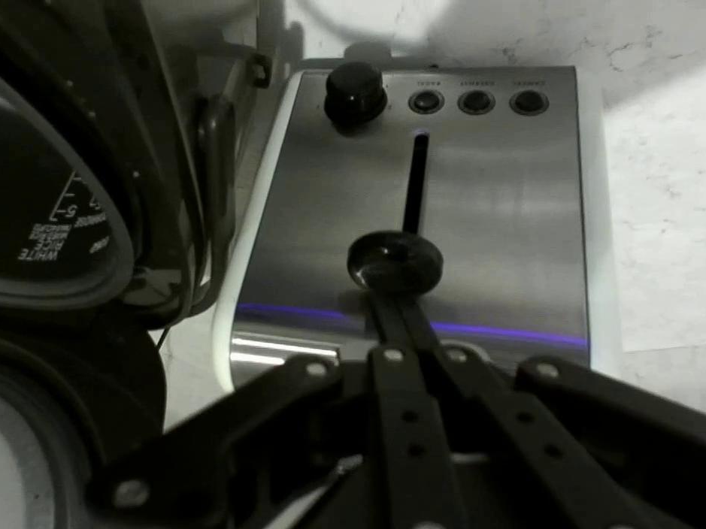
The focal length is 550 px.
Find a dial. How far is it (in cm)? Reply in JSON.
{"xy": [354, 92], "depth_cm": 25.4}
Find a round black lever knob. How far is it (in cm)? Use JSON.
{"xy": [395, 264], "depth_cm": 18.6}
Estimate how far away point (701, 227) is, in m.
0.364
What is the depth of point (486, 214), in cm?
22.4
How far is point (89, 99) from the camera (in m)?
0.147
